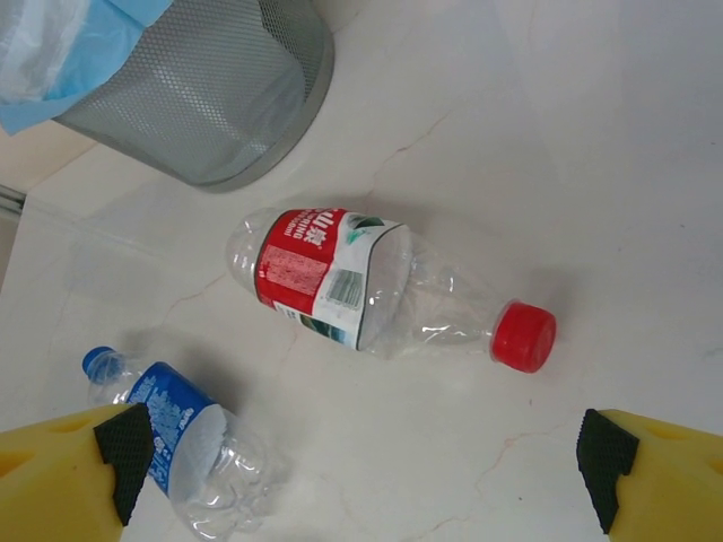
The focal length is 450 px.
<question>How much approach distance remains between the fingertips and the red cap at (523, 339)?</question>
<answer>9.7 centimetres</answer>
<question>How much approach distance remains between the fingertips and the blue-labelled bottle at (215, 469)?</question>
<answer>13.1 centimetres</answer>
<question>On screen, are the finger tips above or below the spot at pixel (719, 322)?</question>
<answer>Below</answer>
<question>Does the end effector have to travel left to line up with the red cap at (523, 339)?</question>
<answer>No</answer>
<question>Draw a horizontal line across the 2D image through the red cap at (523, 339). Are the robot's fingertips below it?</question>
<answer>Yes</answer>
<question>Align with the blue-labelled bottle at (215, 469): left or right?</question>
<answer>Left</answer>
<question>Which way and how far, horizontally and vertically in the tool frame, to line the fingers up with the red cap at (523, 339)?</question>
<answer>7.2 centimetres right and 4.5 centimetres down</answer>
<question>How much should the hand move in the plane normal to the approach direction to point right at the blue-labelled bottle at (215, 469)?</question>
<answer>9.7 centimetres left and 17.5 centimetres down</answer>
